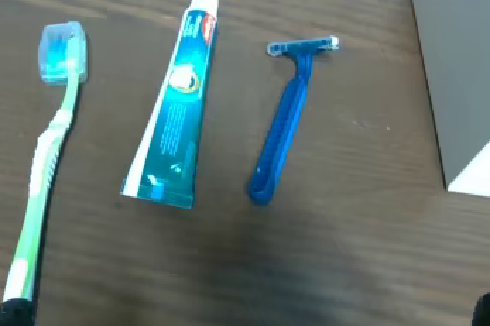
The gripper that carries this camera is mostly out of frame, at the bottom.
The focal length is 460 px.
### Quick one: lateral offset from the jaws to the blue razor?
Looks like 35 mm to the right.

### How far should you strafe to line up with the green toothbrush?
Around 102 mm to the left.

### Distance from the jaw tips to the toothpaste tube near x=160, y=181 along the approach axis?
121 mm from the fingertips.

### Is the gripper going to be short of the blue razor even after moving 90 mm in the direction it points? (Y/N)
Y

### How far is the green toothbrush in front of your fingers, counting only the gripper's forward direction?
The green toothbrush is 187 mm ahead.

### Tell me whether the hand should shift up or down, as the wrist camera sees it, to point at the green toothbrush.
Go up.

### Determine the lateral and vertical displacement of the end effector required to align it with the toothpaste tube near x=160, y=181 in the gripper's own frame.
Move 40 mm to the left and 34 mm down.

